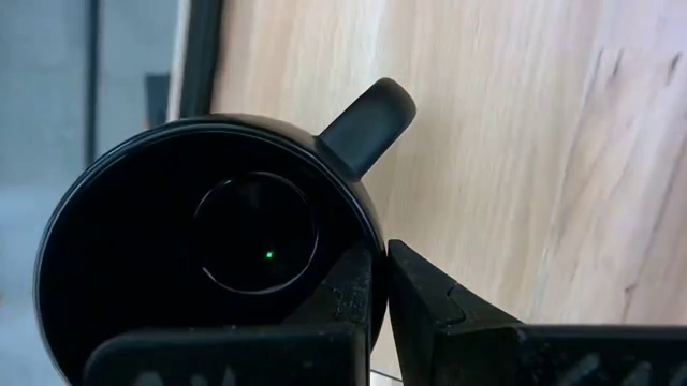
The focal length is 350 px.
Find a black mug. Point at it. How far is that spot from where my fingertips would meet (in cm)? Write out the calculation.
Where the fingertips would meet: pixel (378, 256), depth ≈ 11.0 cm
Black mug: pixel (204, 252), depth ≈ 14.3 cm
Forward = object depth − fingertip depth = 14.3 − 11.0 = 3.3 cm
Right of the fingertips ≈ -6.9 cm
Down from the fingertips ≈ 0.4 cm
Straight-line distance = √(forward² + right² + down²) = √(3.3² + (-6.9)² + 0.4²) = 7.7 cm
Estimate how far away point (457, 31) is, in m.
0.18
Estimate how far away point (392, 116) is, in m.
0.12
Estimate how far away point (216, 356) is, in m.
0.04
